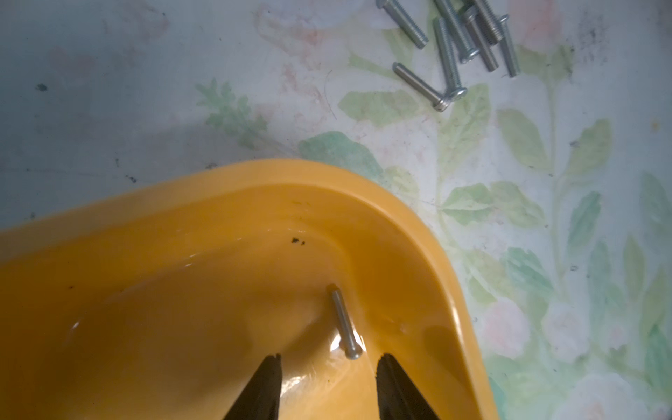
the silver-grey metal screw at column 402, row 15 L-R distance from jaws (cm): right 4.0
the silver-grey metal screw at column 402, row 15 depth estimate (cm): 12.8
